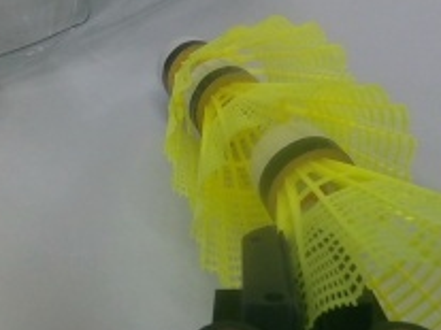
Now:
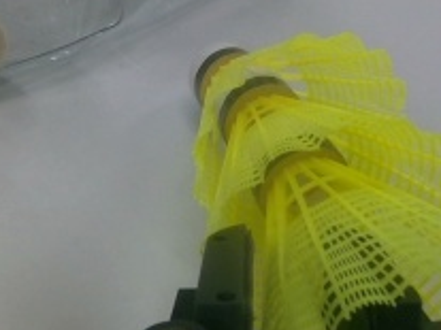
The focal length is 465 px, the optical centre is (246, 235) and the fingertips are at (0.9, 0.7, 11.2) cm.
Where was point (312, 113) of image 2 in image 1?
[275, 98]
